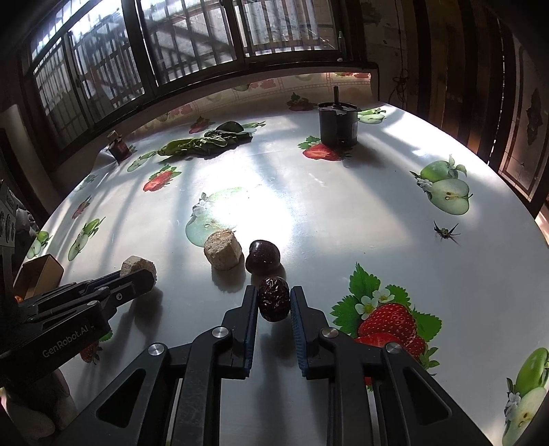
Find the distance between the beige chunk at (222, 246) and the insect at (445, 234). Looks like 19.6 cm.
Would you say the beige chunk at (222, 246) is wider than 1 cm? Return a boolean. True
